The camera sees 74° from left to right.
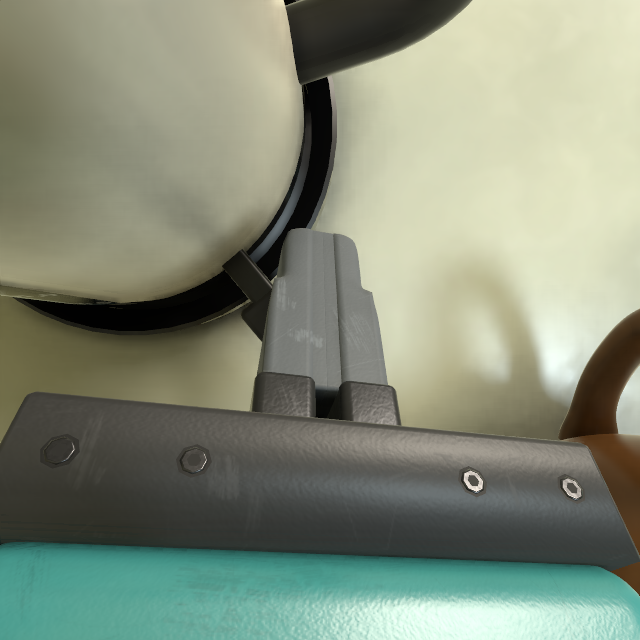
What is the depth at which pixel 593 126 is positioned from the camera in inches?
7.95

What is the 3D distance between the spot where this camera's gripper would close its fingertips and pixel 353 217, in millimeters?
85

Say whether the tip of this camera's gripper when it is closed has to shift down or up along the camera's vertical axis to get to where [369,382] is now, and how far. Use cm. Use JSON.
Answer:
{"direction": "down", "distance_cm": 2.5}

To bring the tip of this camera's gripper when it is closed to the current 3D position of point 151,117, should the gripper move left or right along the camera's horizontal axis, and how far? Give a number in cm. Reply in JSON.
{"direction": "left", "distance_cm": 2.7}

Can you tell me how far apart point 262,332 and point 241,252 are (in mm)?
33

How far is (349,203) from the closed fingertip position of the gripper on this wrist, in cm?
8.8

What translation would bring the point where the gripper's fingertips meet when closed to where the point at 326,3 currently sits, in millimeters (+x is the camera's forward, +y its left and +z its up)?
(3, -5, 88)

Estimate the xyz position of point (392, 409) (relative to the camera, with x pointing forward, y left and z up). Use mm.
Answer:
(79, -14, -17)

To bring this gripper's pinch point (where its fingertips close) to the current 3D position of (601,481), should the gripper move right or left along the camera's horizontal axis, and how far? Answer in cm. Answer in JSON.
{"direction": "right", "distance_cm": 5.1}

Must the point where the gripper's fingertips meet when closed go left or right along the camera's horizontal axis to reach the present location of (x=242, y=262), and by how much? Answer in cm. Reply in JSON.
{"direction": "left", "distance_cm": 2.7}

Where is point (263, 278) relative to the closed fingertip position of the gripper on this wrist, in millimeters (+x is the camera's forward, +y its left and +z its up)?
(36, 19, 4)

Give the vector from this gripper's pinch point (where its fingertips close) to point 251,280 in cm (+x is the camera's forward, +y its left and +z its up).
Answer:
(3.6, 2.4, 0.3)

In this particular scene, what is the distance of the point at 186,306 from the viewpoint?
0.626ft

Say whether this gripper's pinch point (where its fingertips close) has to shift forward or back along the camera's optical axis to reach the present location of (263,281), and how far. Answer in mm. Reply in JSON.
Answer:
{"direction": "forward", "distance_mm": 36}

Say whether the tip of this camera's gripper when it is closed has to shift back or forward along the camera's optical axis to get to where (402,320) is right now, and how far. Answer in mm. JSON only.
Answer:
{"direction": "forward", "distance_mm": 78}

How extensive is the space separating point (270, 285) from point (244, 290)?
1.1 centimetres

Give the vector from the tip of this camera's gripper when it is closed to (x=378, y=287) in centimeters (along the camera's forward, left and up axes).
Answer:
(7.7, -3.2, 0.4)

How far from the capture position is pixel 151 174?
0.086 meters

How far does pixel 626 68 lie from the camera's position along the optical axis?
0.655ft
